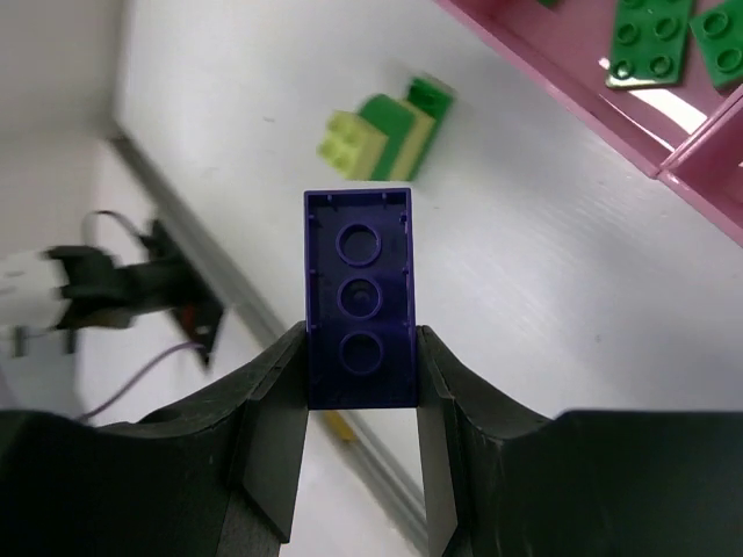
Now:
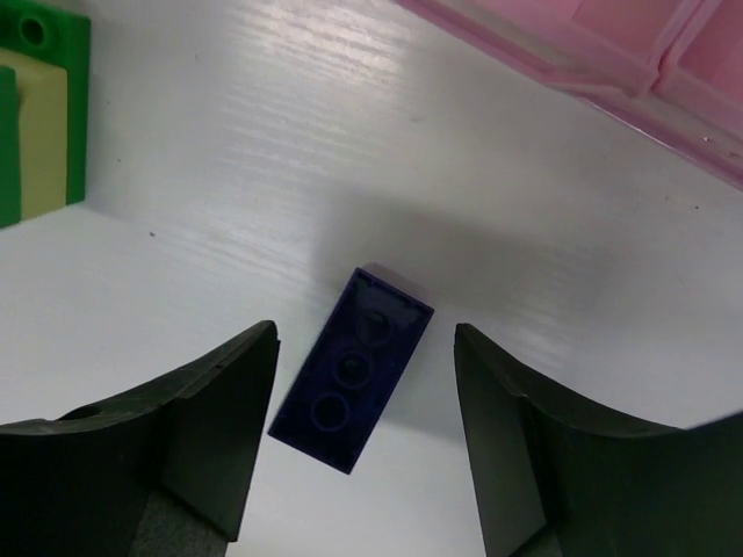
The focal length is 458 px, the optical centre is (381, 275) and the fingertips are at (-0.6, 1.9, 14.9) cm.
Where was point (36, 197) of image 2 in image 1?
[397, 172]
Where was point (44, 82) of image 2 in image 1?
[424, 123]
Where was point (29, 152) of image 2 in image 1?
[405, 151]
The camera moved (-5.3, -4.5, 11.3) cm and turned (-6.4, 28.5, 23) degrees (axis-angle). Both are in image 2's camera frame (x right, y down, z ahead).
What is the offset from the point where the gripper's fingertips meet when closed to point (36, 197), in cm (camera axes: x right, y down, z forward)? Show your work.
Match in image 1: (397, 172)
Lens distortion: small
Corrected for the turn = (397, 172) rotated by (6.4, -28.5, -23) degrees = (91, 152)
Shift in x = 91 - 36 = 55 px
Pixels from centre = 91 - 381 = -290 px
Depth = (focal length * move right - pixels from centre * move ahead) / shift = (458 * (-5.3) - (-290) * 11.3) / 55 = (-2427.4 - (-3277)) / 55 = 849.6 / 55 = 15.4 cm
Right of the camera: about -11.8 cm
Down from the camera: about -2.7 cm
Offset = (right, down, depth) - fingertips = (-11.8, -2.7, 15.4) - (-0.6, 1.9, 14.9) = (-11.2, -4.6, 0.5) cm
Would the fingertips close on that exact spot? no
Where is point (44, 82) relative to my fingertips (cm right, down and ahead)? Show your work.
Match in image 1: (424, 123)
Lens distortion: small
Corrected for the turn = (424, 123) rotated by (6.4, -28.5, -23) degrees = (98, 87)
Shift in x = 98 - 44 = 54 px
Pixels from centre = 98 - 381 = -283 px
Depth = (focal length * move right - pixels from centre * move ahead) / shift = (458 * (-5.3) - (-283) * 11.3) / 54 = (-2427.4 - (-3197.9)) / 54 = 770.5 / 54 = 14.3 cm
Right of the camera: about -10.7 cm
Down from the camera: about -6.1 cm
Offset = (right, down, depth) - fingertips = (-10.7, -6.1, 14.3) - (-0.6, 1.9, 14.9) = (-10.1, -8.0, -0.6) cm
Would the fingertips close on that exact spot? no
